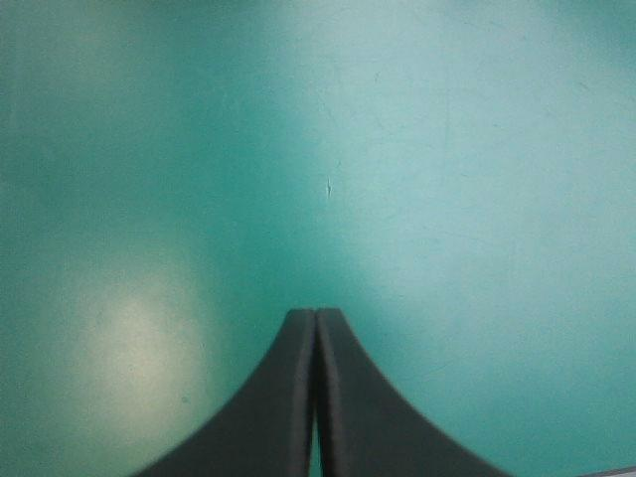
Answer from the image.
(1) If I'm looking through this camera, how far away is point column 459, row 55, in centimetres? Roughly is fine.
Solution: It's roughly 27 cm from the lens.
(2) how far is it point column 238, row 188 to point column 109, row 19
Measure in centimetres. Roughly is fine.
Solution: Best guess: 13 cm.
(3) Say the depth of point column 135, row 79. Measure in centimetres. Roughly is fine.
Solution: Close to 28 cm.
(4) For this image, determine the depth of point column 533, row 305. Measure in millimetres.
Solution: About 251 mm from the camera.
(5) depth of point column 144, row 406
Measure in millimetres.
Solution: I'd say 253 mm.
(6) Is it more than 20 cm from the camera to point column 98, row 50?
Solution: yep
